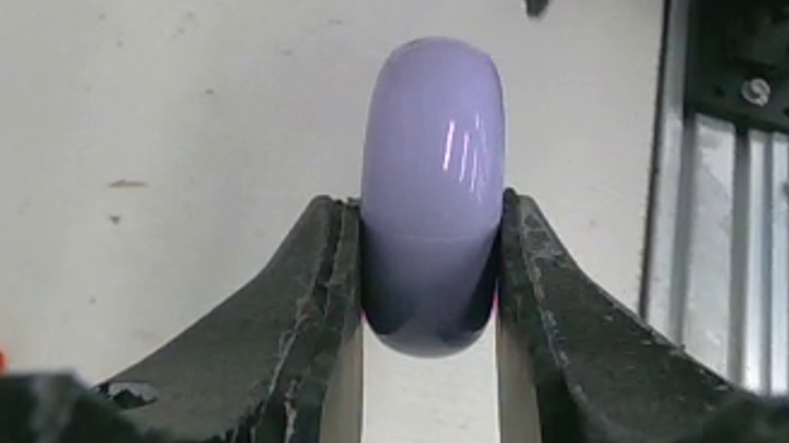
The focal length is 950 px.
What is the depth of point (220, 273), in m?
0.393
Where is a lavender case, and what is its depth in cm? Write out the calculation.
Position in the image: (434, 148)
Opposite edges: (419, 355), (444, 38)
Size in the image = sqrt((444 - 419)**2 + (355 - 38)**2) = 318 px
Actual size ~ 4.6 cm
Distance from the camera = focal length * actual size / size in the image = 950 * 4.6 / 318 = 13.7 cm
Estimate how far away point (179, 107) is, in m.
0.424
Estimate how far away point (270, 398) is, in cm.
7.2
